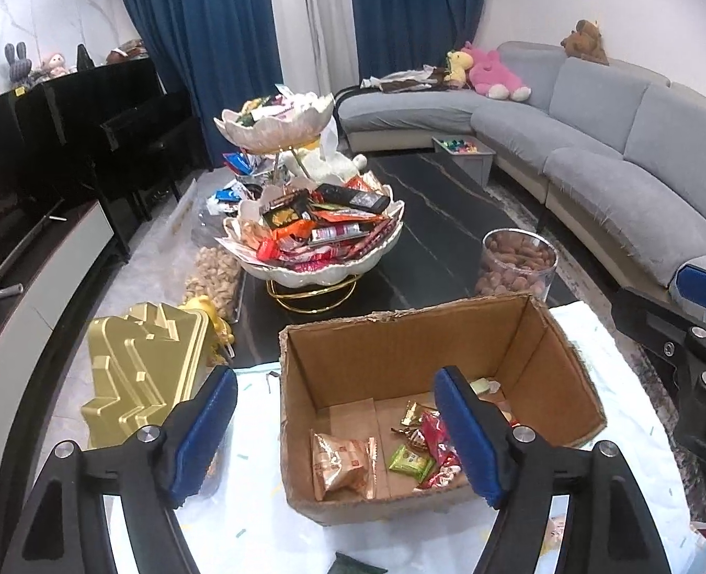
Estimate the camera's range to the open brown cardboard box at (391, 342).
Maybe 28.3cm.
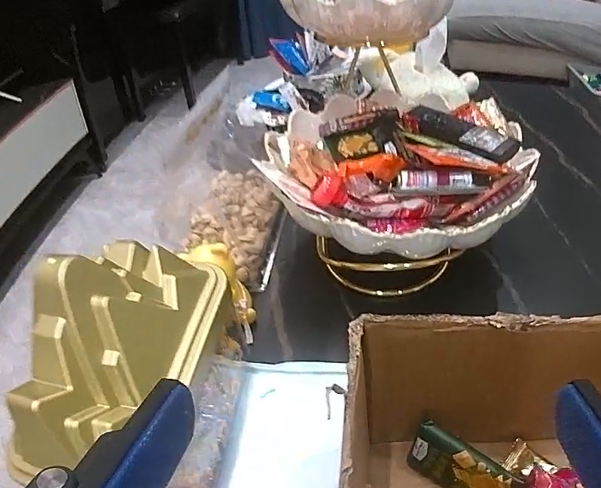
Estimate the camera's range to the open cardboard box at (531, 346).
Maybe 22.7cm.
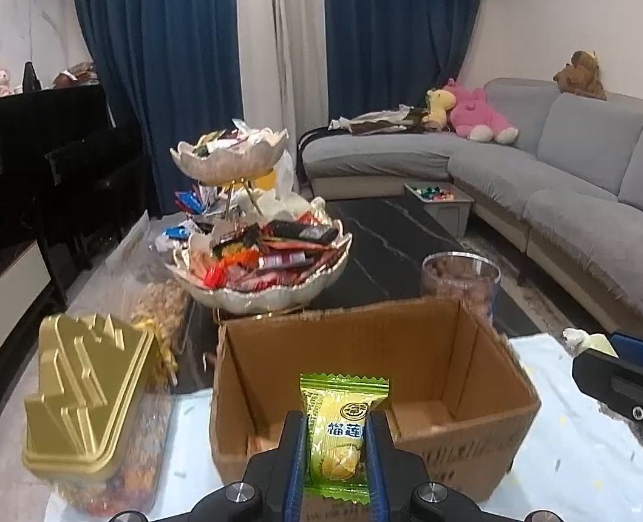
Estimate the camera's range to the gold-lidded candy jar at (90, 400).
Maybe 28.2cm.
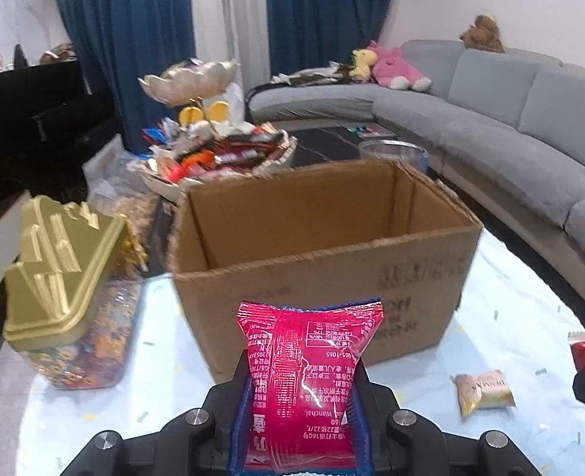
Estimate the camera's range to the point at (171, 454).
Maybe 5.5cm.
